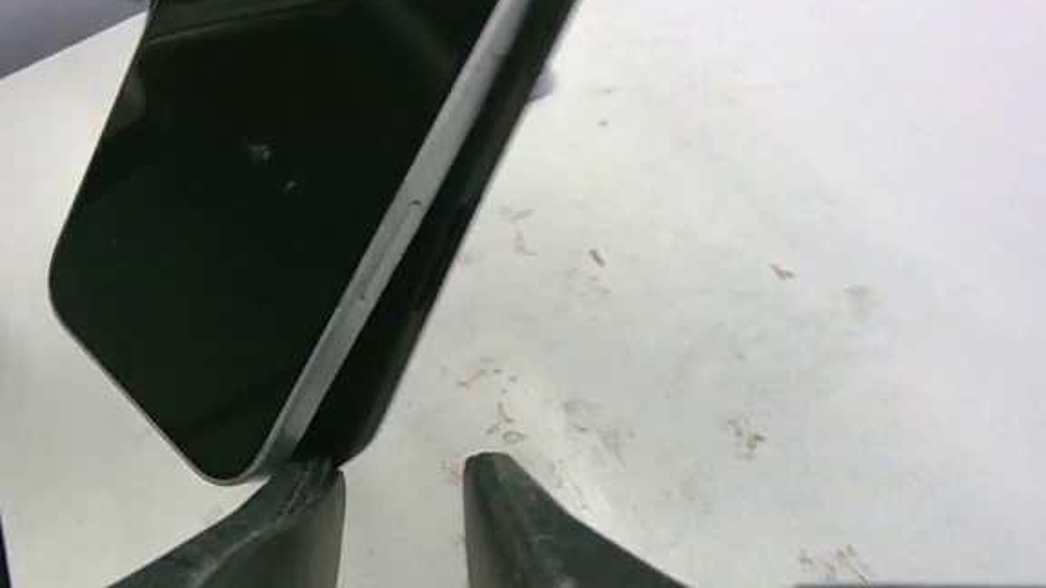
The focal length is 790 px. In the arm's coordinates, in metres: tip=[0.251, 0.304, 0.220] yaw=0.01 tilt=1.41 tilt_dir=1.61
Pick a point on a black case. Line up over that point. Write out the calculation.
Black case: pixel (457, 170)
Spot straight below the gripper: (400, 465)
Gap right in the image: about 0.019 m
Gap up in the image: about 0.027 m
Image right, in the arm's axes = (cos(yaw), sin(yaw)) = (cos(0.01), sin(0.01)) = (1.000, 0.010)
Image up, in the arm's axes = (-sin(yaw), cos(yaw)) = (-0.010, 1.000)
Move = gap right * image right + gap up * image up = 0.019 * (1.000, 0.010) + 0.027 * (-0.010, 1.000) = (0.019, 0.027) m
Target = tip + move = (0.251, 0.304) + (0.019, 0.027) = (0.270, 0.331) m
Length of the move = sqrt(0.019^2 + 0.027^2) = 0.033 m
Lined up before moving (within 0.02 m)? 0.033 >= 0.02, so no
